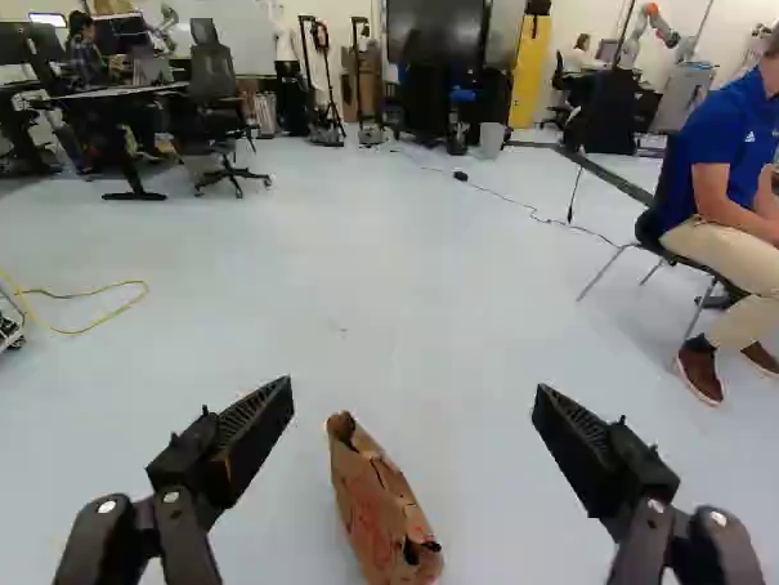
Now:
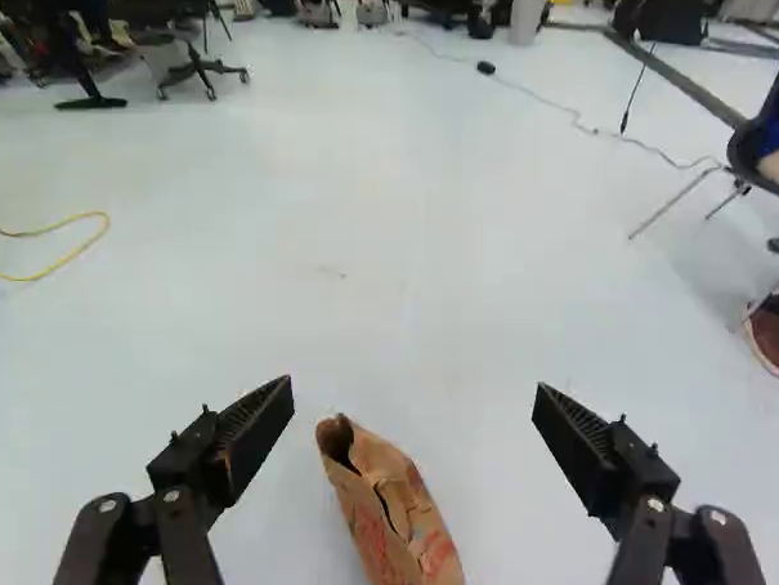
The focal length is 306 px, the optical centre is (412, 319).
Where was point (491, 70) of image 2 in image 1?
[464, 177]
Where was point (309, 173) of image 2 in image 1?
[318, 252]
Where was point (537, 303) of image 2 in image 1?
[504, 350]
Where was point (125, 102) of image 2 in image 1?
[164, 196]
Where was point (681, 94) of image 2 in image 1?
[618, 192]
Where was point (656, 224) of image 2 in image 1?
[599, 289]
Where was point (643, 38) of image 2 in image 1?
[586, 151]
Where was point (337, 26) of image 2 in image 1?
[343, 145]
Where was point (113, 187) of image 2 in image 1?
[153, 261]
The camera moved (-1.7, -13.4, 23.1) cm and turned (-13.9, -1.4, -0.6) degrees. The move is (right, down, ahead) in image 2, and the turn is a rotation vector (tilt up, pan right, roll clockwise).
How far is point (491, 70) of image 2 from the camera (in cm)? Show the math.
In image 1: (464, 177)
Lens distortion: small
Without the rotation = (464, 177) rotated by (13.9, 1.4, 0.6) degrees = (483, 73)
Disparity in x = 483 − 491 = -8 px, too small to triangulate
Depth by eye ≈ 262.2 cm
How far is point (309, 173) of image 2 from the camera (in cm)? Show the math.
In image 1: (318, 252)
Lens distortion: small
Without the rotation = (318, 252) rotated by (13.9, 1.4, 0.6) degrees = (319, 168)
Disparity in x = 319 − 309 = 10 px
Pixels from centre = 319 − 412 = -93 px
Depth = (focal length × move right − pixels from centre × move ahead) ÷ disparity = (306 × (-1.7) − (-93) × 23.1) ÷ 10 = (-520.2 − (-2148.3)) ÷ 10 = 1628.1 ÷ 10 = 162.8 cm
